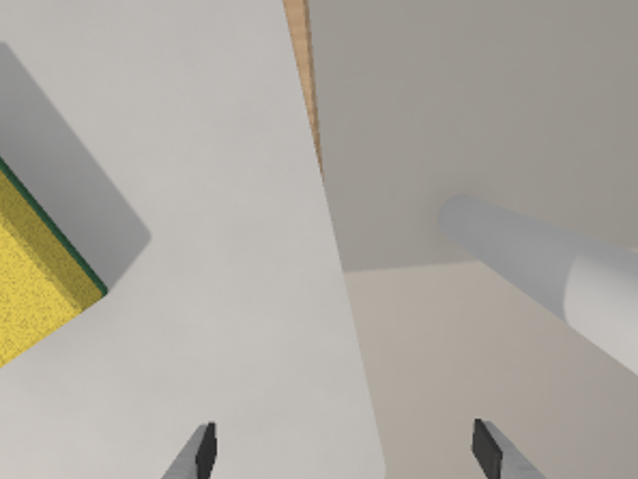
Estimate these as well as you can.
the spot at pixel (89, 3) alignment move from the gripper's centerline (inches; use signs: + is left and up) ... [+3.8, +5.5]
gap fingertips the spot at pixel (80, 422) (inches) ... 6.6
the spot at pixel (89, 3) offset from the gripper tips along pointing direction (inches) ... 3.5
